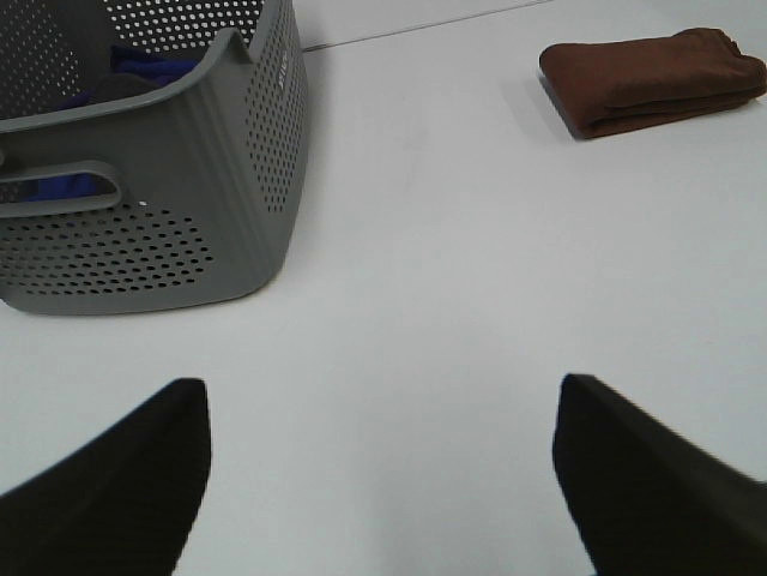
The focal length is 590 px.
The basket at 191,228 — how far ahead of the fingertips along the approach axis, in centimeters? Just the number.
27.1
Is the gripper to the left of the basket at 191,228 in the image?
No
